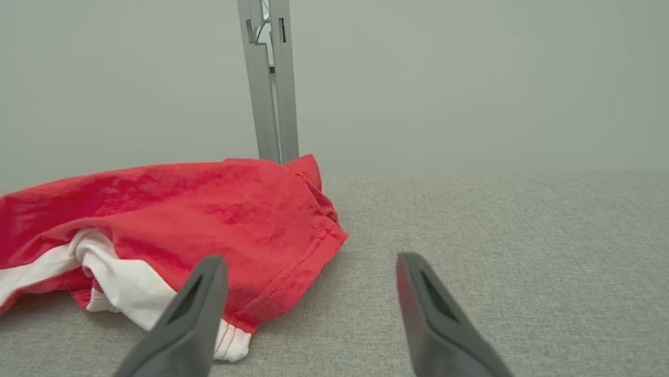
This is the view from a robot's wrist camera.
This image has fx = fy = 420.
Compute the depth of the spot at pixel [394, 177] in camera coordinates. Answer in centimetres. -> 46.0 centimetres
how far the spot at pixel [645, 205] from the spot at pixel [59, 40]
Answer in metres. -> 0.863 metres
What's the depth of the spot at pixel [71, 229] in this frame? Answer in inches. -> 10.2 inches
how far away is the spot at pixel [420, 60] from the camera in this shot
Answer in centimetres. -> 70.9 centimetres
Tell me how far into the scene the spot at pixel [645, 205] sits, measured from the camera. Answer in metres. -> 0.392 metres
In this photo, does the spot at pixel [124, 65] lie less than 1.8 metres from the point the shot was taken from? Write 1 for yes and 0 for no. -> 1
